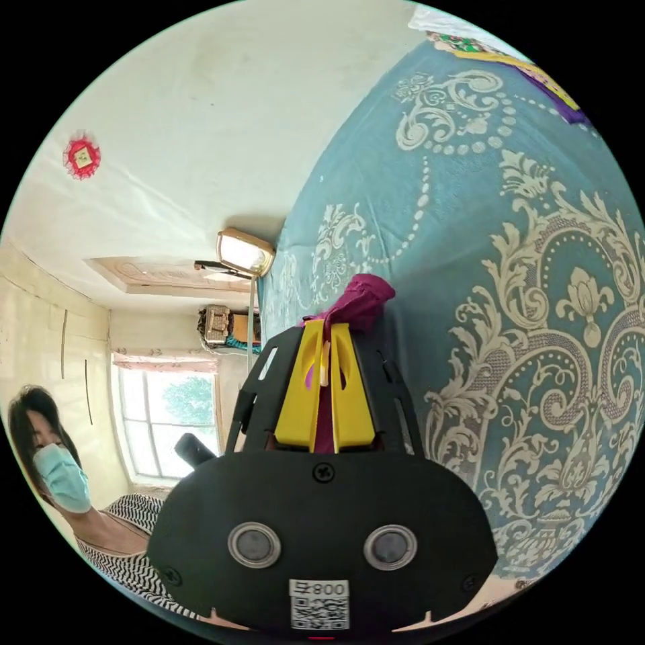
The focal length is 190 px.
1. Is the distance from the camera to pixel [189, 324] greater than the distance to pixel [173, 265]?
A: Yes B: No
A: Yes
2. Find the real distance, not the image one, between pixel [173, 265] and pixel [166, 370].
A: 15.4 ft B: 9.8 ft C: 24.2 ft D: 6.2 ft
B: 9.8 ft
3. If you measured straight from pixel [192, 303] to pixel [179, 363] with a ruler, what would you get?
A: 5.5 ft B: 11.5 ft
A: 5.5 ft
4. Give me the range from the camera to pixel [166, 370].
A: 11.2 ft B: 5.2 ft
A: 11.2 ft
